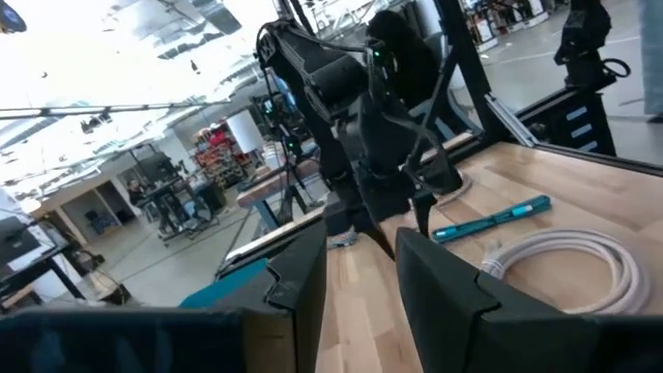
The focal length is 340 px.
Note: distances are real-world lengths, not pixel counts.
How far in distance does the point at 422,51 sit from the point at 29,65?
4.192 metres

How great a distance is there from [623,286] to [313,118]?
0.545 metres

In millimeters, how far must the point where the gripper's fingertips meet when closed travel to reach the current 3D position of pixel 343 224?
342

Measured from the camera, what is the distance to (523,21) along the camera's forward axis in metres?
5.063

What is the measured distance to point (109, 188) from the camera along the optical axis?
192.96 inches

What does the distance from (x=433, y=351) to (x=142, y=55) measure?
17.131 ft

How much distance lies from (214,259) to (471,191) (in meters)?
3.449

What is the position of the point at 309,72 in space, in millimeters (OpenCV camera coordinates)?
(-32, -152, 433)

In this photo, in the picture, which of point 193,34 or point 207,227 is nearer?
point 193,34

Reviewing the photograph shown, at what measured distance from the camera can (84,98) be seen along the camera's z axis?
436.0 cm

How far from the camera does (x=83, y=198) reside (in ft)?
15.645

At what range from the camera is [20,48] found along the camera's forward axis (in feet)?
11.135

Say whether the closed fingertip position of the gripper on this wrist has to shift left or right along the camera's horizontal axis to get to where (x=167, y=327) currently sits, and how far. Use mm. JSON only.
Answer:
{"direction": "left", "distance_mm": 27}

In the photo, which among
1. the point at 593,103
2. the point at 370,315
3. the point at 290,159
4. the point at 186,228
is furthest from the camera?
the point at 186,228

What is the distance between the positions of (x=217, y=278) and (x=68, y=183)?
5.107 m

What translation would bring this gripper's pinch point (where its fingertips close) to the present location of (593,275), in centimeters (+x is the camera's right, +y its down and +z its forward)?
(25.1, 6.7, 22.5)

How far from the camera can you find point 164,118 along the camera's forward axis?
4.839 meters

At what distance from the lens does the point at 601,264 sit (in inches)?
13.43

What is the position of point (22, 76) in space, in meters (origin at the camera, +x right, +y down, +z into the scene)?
(-3.411, -1.239, 3.638)

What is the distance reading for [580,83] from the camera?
75.6 centimetres

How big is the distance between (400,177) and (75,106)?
521.9 cm

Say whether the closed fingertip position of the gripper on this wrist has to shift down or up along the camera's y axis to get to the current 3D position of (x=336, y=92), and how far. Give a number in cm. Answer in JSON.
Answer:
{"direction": "up", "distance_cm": 13.8}

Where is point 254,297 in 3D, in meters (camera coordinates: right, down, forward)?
(-0.015, 0.020, 0.062)

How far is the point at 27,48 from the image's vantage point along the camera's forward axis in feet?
11.269

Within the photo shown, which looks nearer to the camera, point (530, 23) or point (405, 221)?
point (405, 221)

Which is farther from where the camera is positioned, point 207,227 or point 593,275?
point 207,227

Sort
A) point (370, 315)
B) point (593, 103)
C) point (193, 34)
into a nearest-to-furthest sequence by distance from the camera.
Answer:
1. point (370, 315)
2. point (593, 103)
3. point (193, 34)
